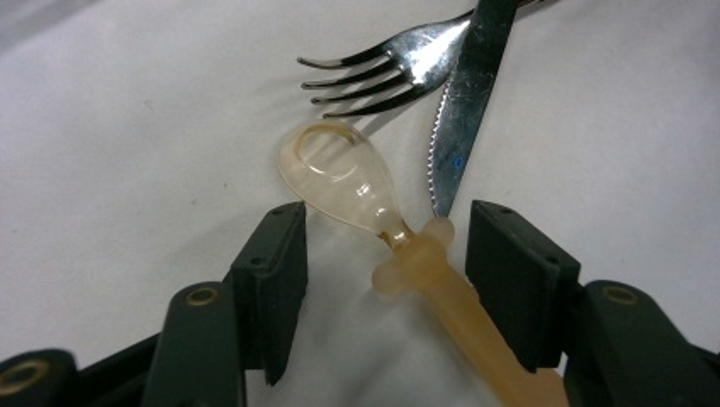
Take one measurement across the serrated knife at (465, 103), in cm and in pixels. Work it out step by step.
Actual span ≈ 1.4 cm
Endpoints: (443, 96), (483, 110)
Apparent span = √((483 − 443)² + (110 − 96)²) = 42 px
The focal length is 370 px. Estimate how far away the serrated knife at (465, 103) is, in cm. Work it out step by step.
Distance = focal length × actual span / apparent span = 370 × 1.4 / 42 = 12.3 cm
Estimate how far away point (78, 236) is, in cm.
10.3
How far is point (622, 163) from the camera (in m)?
0.129
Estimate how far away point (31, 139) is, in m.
0.108
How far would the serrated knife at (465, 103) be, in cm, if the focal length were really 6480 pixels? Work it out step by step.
Distance = focal length × actual span / apparent span = 6480 × 1.4 / 42 = 216.0 cm
